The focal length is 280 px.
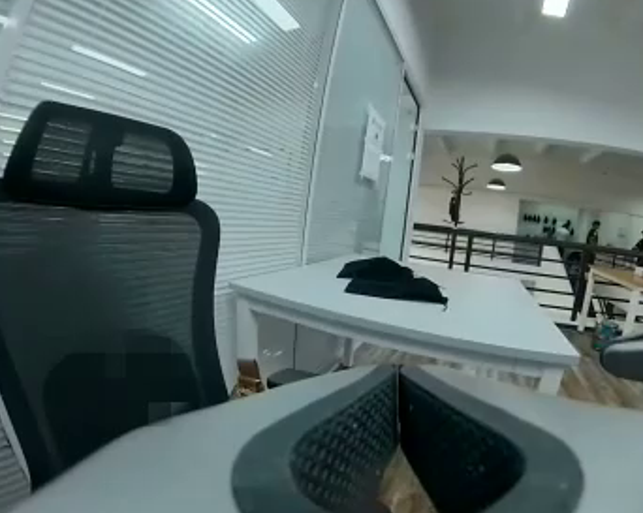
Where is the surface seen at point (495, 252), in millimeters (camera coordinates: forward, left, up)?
(3259, -2249, 14)

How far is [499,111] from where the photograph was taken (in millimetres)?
2577

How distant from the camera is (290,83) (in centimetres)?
101.3

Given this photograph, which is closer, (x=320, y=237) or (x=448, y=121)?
(x=320, y=237)

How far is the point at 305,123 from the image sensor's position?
1.155 m

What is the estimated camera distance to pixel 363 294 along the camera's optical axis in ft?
3.103

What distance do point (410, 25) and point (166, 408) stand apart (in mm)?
2948

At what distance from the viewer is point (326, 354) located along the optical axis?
5.754ft

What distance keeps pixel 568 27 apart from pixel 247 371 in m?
4.069

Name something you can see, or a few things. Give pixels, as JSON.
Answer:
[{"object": "black bags", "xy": [392, 280]}]

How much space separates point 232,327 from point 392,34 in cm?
214.2

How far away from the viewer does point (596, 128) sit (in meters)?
2.079

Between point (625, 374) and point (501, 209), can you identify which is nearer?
point (625, 374)

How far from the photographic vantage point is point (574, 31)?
5.777 ft

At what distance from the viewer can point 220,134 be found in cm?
81.9

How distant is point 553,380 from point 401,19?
8.338ft

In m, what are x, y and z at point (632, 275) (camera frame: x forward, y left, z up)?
(1.718, -2.926, -0.276)

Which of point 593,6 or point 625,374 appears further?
point 593,6
